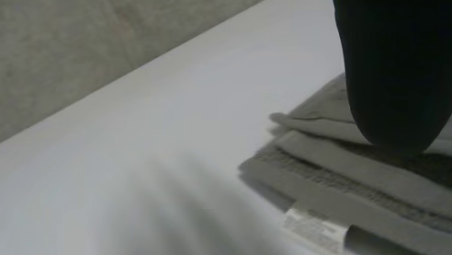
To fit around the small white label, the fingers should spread 31 millimetres.
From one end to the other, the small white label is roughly 54 millimetres.
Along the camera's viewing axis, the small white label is 318 millimetres out.
